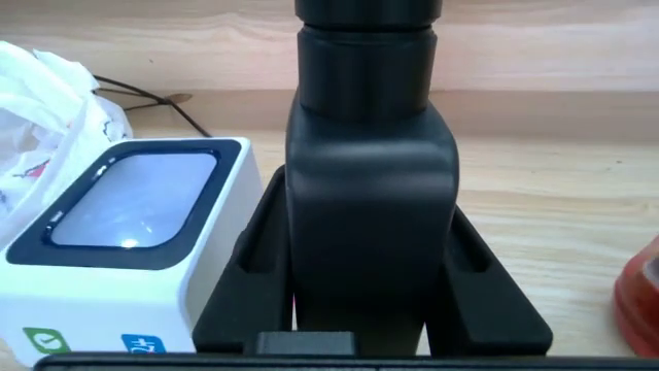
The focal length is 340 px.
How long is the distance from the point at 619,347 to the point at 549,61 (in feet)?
1.09

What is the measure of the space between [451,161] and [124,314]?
5.05 inches

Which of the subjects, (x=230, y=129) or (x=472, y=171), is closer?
(x=472, y=171)

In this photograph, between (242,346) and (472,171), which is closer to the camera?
(242,346)

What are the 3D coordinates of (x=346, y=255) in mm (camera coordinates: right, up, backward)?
(4, -16, -76)

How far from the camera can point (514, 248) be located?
20.1cm

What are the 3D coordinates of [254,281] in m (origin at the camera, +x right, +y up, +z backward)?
(-0.017, -0.022, -0.078)

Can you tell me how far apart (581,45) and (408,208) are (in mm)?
417

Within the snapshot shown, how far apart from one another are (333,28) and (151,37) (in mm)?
514

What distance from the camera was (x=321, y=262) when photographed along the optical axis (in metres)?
0.08

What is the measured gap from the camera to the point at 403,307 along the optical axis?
3.37 inches

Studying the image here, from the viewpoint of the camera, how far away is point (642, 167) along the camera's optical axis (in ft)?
0.83

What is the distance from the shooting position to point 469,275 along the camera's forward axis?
80 millimetres

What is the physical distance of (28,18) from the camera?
1.623 ft

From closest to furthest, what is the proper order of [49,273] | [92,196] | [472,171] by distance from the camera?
[49,273] < [92,196] < [472,171]

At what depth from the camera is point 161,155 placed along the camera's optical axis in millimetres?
192

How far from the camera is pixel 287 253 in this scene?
0.287 ft

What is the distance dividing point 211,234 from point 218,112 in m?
0.31

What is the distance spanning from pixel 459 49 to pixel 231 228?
1.196 ft

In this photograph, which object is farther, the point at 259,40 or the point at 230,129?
the point at 259,40

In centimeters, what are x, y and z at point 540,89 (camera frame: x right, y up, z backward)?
(24.9, 11.2, -39.4)

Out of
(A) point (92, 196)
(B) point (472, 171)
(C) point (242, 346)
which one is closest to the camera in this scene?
(C) point (242, 346)

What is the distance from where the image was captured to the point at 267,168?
1.001 feet
